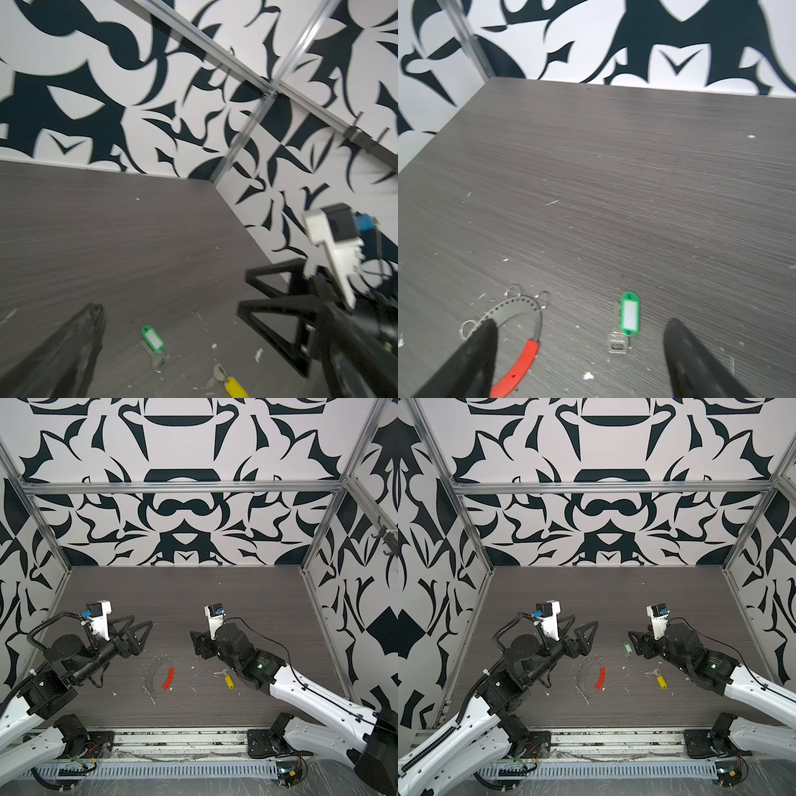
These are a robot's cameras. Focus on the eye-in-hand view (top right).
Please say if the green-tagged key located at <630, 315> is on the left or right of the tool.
right
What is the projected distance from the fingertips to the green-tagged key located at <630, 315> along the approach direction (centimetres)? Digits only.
13.1
